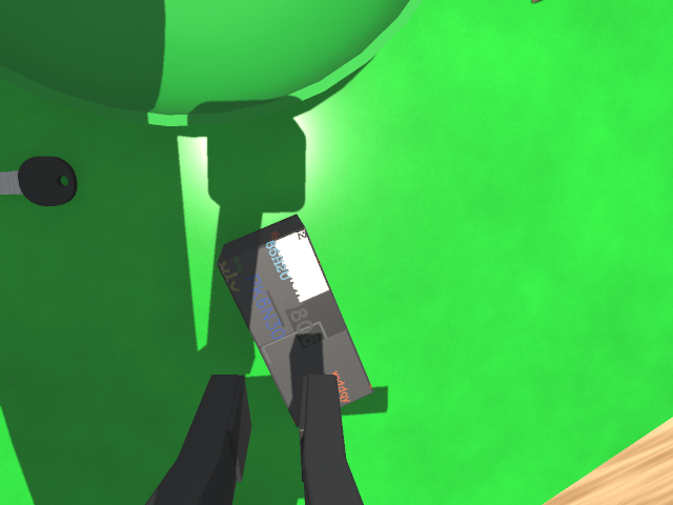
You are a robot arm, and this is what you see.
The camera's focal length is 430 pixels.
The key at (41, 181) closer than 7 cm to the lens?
no
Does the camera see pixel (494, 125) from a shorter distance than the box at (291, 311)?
no
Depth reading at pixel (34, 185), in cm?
Approximately 15.9 cm.
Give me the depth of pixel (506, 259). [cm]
About 20.4 cm.
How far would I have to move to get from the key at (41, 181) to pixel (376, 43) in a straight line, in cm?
Somewhere around 12.9 cm.
